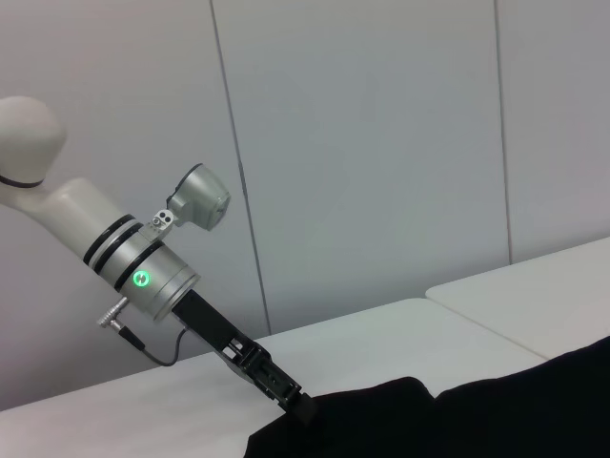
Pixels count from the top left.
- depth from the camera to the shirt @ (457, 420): 50.8 centimeters
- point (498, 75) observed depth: 86.1 centimeters
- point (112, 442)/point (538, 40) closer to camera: point (112, 442)
